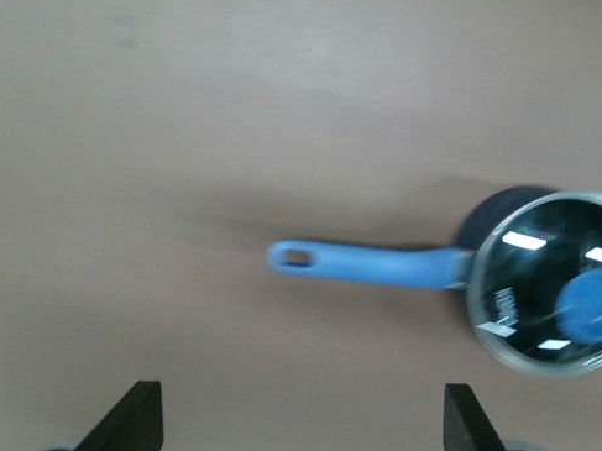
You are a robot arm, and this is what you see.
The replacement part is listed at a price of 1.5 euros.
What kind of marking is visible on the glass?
Pale printed lettering
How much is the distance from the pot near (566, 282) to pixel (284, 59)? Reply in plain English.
0.318 m or so.
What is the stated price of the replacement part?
1.5 euros
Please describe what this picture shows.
The picture shows a pot with a blue handle and a glass lid resting on a plain greyish surface, with two dark gripper fingers at the lower edge.
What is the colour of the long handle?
The long handle is blue.
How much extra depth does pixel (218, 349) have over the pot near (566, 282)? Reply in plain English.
Estimated 0.156 m.
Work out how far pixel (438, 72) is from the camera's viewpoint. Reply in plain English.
Close to 0.455 m.
